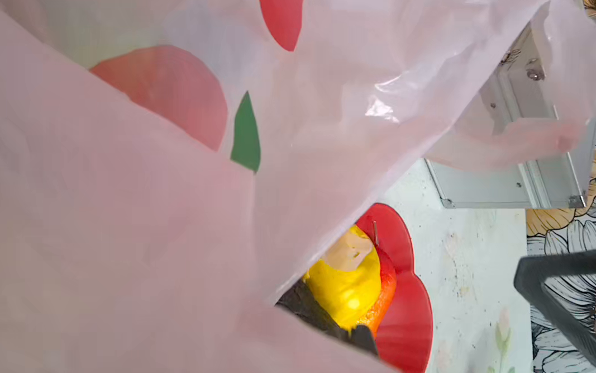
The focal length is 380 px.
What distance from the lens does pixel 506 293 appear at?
1.975ft

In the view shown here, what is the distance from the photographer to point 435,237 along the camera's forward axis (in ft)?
1.547

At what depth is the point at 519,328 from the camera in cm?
62.6

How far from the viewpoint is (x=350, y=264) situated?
0.864 ft

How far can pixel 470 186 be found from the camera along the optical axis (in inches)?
17.49

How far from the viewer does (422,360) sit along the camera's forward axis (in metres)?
0.357

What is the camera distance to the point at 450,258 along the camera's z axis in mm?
494

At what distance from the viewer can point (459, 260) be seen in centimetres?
50.7

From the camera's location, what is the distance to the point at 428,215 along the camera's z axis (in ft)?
1.516
